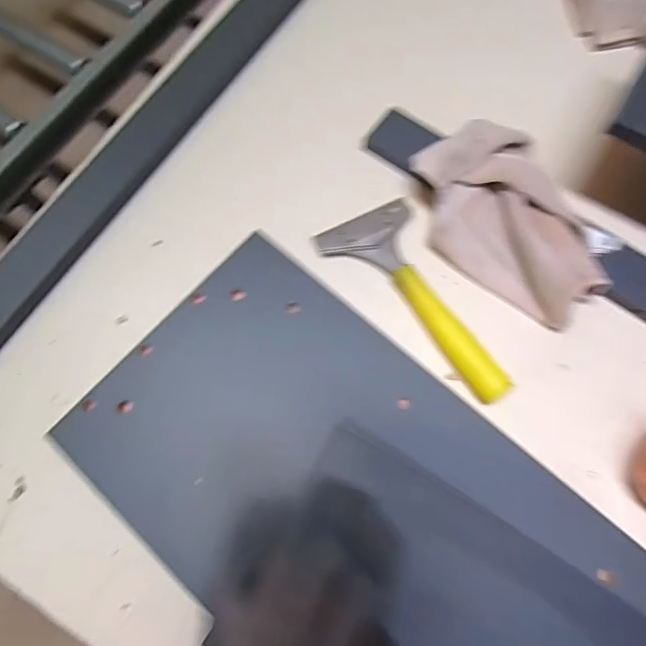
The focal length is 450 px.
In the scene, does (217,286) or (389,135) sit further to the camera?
(389,135)

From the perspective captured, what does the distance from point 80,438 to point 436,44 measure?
0.55m

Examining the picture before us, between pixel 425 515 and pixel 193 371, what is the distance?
228 mm

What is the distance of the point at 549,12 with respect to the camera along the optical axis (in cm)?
51.9

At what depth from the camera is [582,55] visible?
0.50m

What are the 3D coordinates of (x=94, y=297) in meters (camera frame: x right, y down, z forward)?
(-0.216, -0.024, 0.431)

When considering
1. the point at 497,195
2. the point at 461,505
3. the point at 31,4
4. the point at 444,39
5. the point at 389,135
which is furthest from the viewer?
the point at 31,4

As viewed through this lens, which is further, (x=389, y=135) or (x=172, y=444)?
(x=389, y=135)

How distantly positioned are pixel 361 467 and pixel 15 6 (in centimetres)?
173.4

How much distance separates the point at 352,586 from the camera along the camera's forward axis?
26.4 centimetres

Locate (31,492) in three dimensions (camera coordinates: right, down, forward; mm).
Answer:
(-248, 144, 386)

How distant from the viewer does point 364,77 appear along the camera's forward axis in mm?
503

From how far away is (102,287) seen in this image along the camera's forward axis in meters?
0.43

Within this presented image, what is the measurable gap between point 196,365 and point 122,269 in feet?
0.41

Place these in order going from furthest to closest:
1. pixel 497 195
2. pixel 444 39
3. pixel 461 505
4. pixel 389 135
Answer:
1. pixel 444 39
2. pixel 389 135
3. pixel 497 195
4. pixel 461 505

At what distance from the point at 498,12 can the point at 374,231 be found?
320 millimetres

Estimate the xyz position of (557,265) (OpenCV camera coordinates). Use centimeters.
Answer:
(19.9, -4.8, 38.5)

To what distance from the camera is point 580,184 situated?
477 mm

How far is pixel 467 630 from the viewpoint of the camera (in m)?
0.34

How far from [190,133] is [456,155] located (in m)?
0.28

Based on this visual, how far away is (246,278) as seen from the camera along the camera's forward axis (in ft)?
1.37

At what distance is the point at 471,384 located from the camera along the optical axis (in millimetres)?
391

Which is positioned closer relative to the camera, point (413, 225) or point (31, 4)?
point (413, 225)
